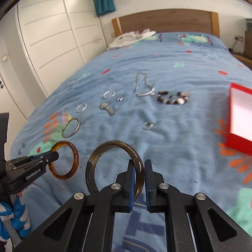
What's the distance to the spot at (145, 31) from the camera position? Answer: The spot at (145, 31) has a depth from the camera of 111.3 centimetres.
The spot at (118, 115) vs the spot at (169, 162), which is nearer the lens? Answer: The nearer to the camera, of the spot at (118, 115) and the spot at (169, 162), is the spot at (169, 162).
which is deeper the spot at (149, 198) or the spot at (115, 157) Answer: In this photo, of the spot at (149, 198) and the spot at (115, 157), the more distant one is the spot at (115, 157).
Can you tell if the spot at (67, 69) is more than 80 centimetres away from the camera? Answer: Yes.
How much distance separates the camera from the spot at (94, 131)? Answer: The spot at (94, 131) sits 28.5 centimetres from the camera.
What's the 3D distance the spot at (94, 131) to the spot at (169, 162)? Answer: The spot at (169, 162) lies at a distance from the spot at (94, 131) of about 18.6 centimetres.
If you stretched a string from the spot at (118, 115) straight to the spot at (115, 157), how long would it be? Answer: The spot at (118, 115) and the spot at (115, 157) are 11.1 centimetres apart.
